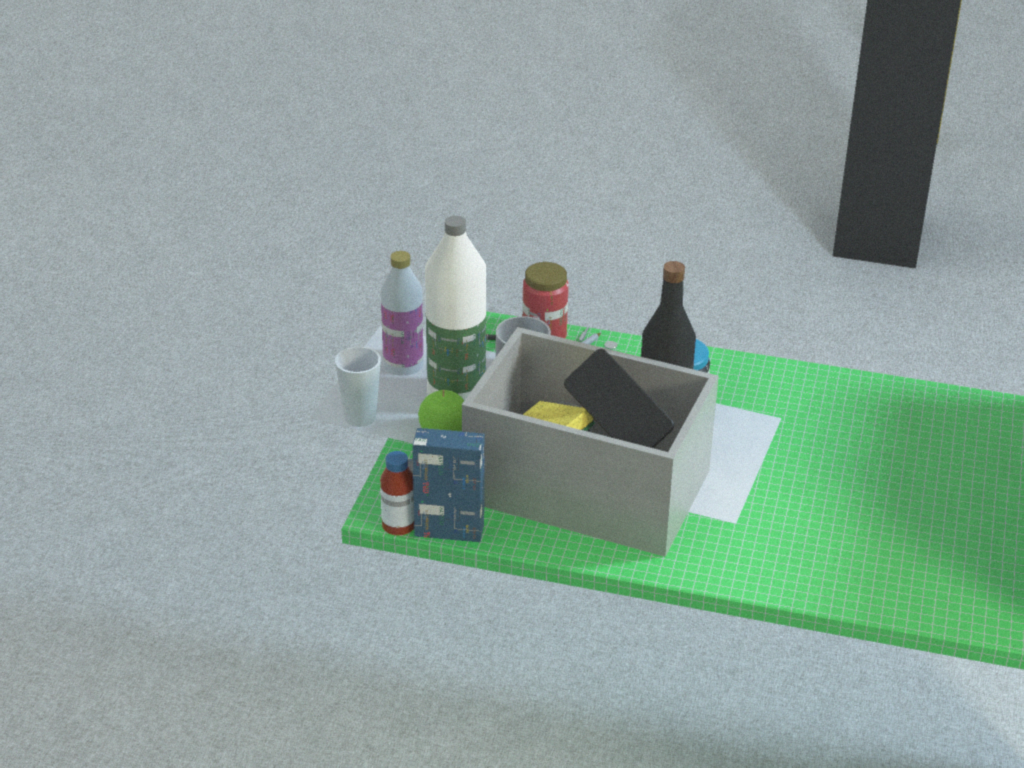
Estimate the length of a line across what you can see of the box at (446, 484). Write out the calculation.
Actual size: about 9.5 cm
Opposite edges: (413, 484), (483, 485)
Size in pixels = sqrt((483 - 413)^2 + (485 - 484)^2) = 70 px
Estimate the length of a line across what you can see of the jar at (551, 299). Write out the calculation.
Actual size: about 6.8 cm
Opposite edges: (523, 299), (567, 300)
Size in pixels = sqrt((567 - 523)^2 + (300 - 299)^2) = 44 px
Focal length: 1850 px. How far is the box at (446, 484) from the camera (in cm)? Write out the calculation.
Depth = focal length * actual size / size in pixels = 1850 * 9.5 / 70 = 251.1 cm
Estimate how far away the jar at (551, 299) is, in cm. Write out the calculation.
Depth = focal length * actual size / size in pixels = 1850 * 6.8 / 44 = 285.9 cm
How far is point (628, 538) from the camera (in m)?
2.521
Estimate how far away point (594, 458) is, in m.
2.465
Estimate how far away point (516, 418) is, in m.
2.479
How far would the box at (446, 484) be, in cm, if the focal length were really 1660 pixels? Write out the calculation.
Depth = focal length * actual size / size in pixels = 1660 * 9.5 / 70 = 225.3 cm
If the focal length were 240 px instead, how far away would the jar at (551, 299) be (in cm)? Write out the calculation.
Depth = focal length * actual size / size in pixels = 240 * 6.8 / 44 = 37.1 cm
